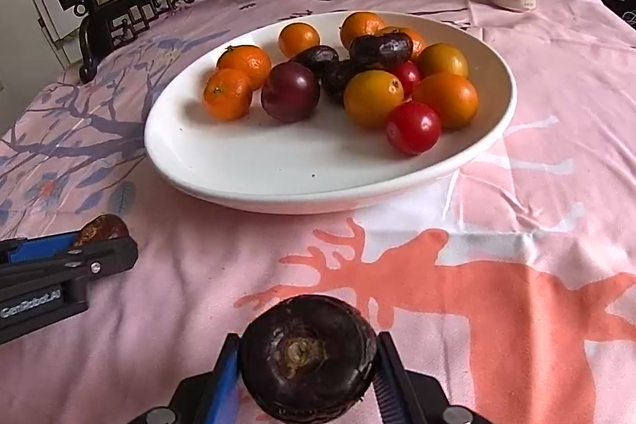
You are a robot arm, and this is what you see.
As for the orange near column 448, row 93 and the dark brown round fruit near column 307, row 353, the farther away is the orange.
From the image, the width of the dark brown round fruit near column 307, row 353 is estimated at 3.9 cm.
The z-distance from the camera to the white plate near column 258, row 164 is 23.7 cm.
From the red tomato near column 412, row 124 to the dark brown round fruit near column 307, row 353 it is 14.5 cm.
